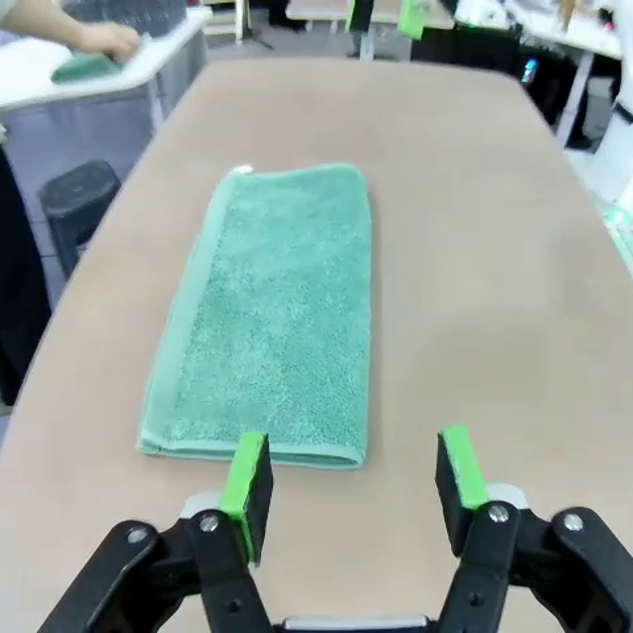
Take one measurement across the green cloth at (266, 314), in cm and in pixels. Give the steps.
Real size ≈ 17.6 cm
Endpoints: (170, 312), (370, 317)
Size in the image = √((370 - 170)² + (317 - 312)²) = 200 px
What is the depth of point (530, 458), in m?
0.337
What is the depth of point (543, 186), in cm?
57.2
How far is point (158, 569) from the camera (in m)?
0.091
